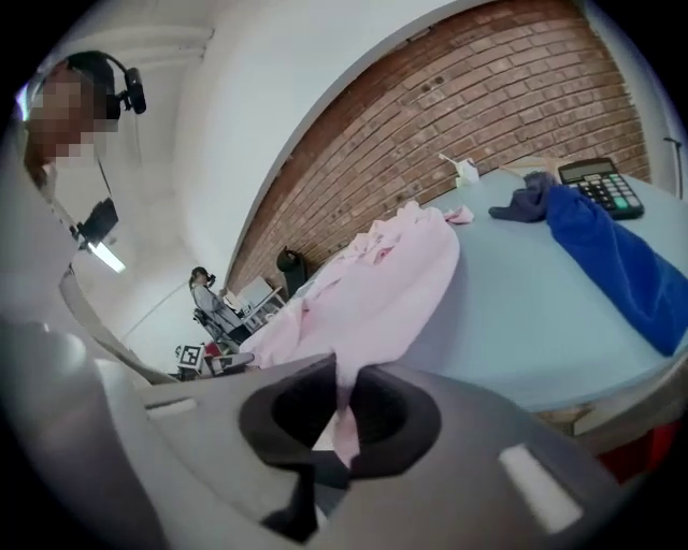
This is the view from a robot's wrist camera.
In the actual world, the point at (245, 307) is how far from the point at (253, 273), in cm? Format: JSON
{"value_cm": 61}
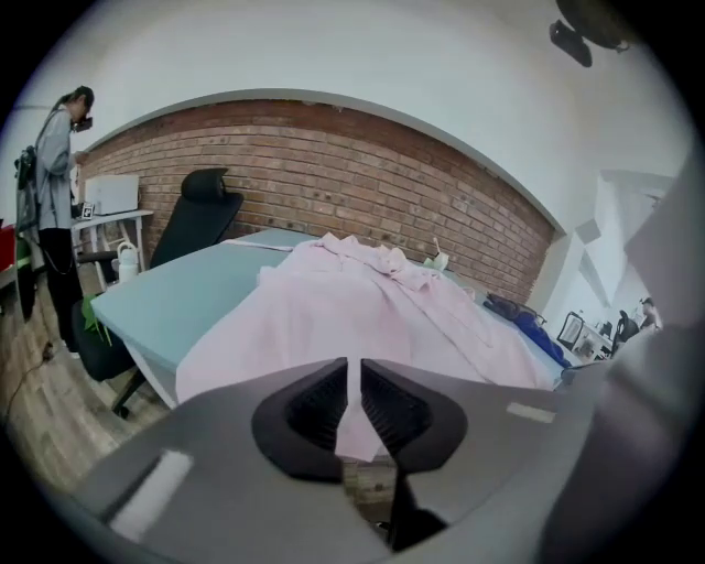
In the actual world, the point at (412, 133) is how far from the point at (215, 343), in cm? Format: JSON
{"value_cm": 107}
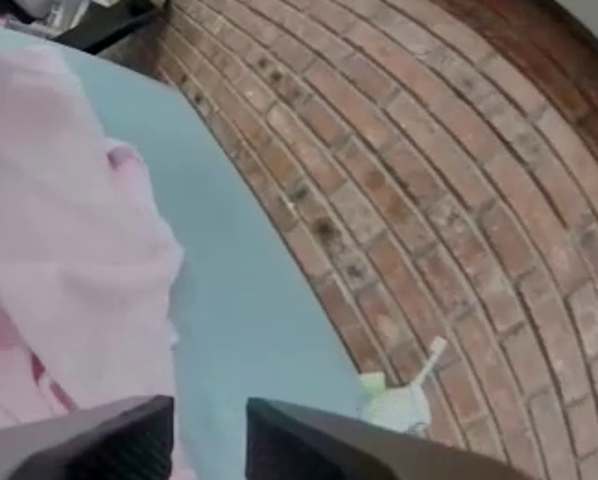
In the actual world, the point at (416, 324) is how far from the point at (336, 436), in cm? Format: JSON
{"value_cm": 44}
